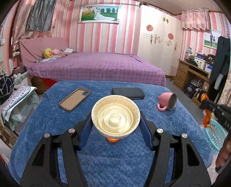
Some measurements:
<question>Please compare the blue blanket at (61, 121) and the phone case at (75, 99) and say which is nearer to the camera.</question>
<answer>the blue blanket</answer>
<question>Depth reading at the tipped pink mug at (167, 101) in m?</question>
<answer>0.330 metres</answer>
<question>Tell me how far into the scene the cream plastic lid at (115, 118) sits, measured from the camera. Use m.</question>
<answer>0.107 metres</answer>
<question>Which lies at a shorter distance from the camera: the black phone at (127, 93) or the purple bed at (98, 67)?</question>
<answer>the black phone</answer>
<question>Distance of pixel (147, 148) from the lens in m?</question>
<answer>0.200 metres</answer>
